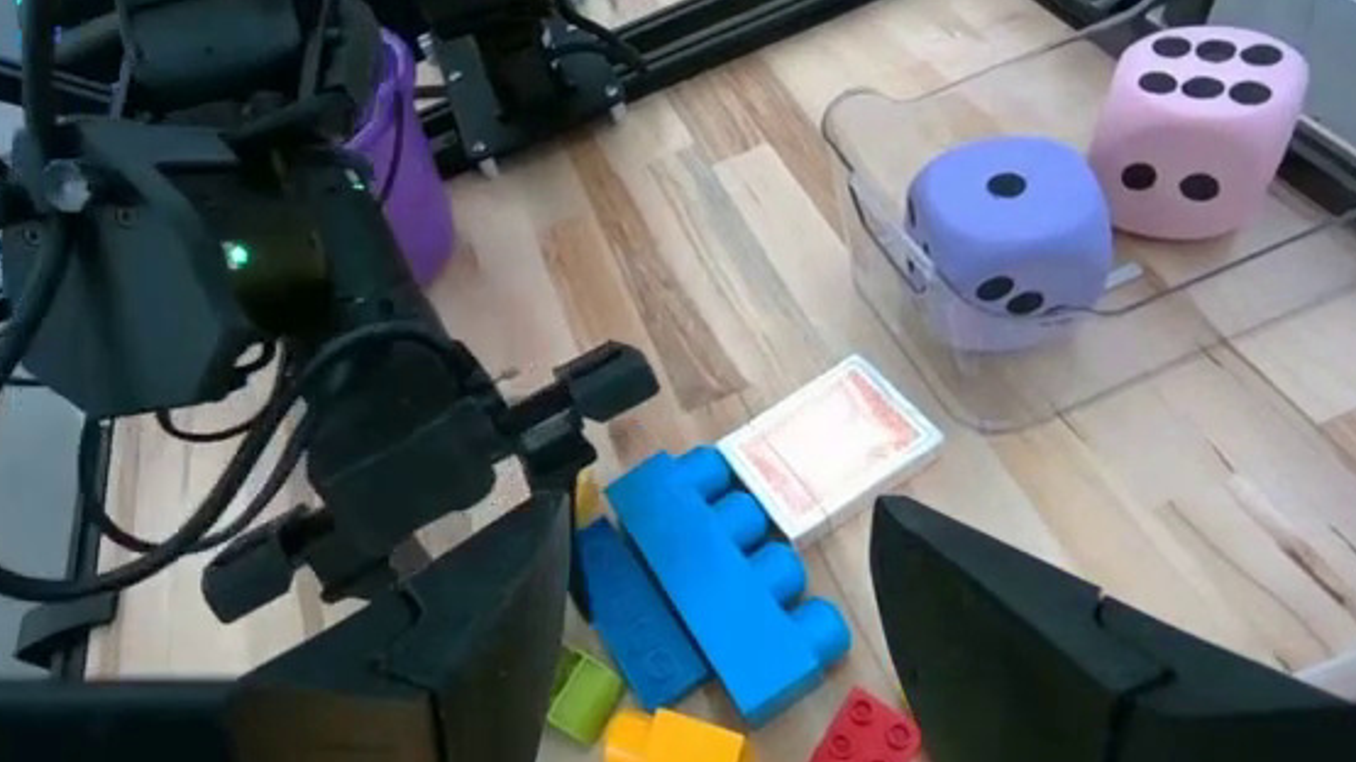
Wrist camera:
[request] Looking from the camera, where would a wedge on the green block near (585, 692) stop it from drifting sideways into the purple die near (1007, 206), right or left?
(A) right (B) left
[reply] A
[request] Suppose the left side of the image were blacked out. Would the pink die near (1203, 106) be hidden?
(A) yes (B) no
[reply] B
[request] Would the purple die near (1007, 206) be on the right or left hand side of a person looking over the camera's shoulder?
(A) left (B) right
[reply] B
[request] Which way does the pink-white card near (846, 435) slide in the picture if it's pulled toward the green block near (585, 692), right or left?
(A) left (B) right
[reply] A
[request] To start with the rightmost of the two items in the image, which should the arm pick up, the long blue block near (731, 577) or the pink die near (1203, 106)?
(A) the long blue block (B) the pink die
[reply] B
[request] Suppose the photo is turned upside down. Does the long blue block near (731, 577) end up nearer the top than the pink die near (1203, 106)?
(A) no (B) yes
[reply] B
